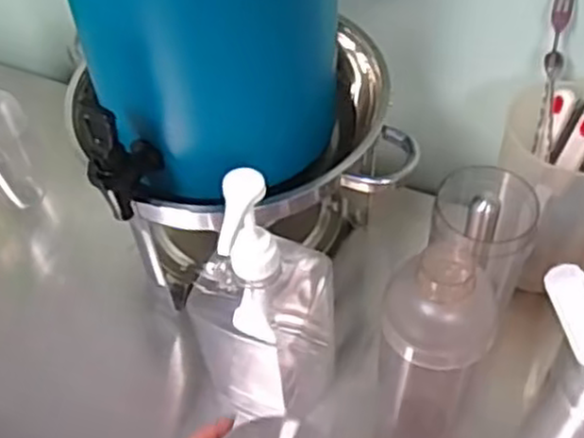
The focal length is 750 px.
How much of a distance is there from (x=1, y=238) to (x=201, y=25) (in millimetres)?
673

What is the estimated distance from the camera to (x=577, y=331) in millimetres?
531

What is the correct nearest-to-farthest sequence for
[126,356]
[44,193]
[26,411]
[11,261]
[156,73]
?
[156,73] → [26,411] → [126,356] → [44,193] → [11,261]

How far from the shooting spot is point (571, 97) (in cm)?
77.2

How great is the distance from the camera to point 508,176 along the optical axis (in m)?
0.647

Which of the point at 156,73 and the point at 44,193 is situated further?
the point at 44,193

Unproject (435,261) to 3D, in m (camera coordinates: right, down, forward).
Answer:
(0.105, 0.031, 0.558)

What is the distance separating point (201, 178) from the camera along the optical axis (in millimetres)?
703

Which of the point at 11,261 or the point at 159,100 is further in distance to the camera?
the point at 11,261

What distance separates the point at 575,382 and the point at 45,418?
1.865ft

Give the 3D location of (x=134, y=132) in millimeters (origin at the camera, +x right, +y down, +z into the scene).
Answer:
(-145, -79, 678)

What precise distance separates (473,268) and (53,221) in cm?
67.1

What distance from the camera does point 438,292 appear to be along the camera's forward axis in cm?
56.4

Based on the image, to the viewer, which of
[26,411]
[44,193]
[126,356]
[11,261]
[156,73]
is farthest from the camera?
[11,261]

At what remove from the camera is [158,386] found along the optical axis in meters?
0.929

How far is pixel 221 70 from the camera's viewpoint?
654 mm

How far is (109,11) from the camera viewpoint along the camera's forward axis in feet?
2.003

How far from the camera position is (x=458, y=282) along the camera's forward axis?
56.2 centimetres

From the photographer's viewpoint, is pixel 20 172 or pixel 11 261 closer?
pixel 20 172

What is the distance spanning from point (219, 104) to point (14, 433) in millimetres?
438

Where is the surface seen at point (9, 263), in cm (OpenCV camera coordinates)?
(-44.4, 7.1, 115.7)

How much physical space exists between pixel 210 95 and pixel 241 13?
3.24 inches

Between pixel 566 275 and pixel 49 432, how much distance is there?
601mm
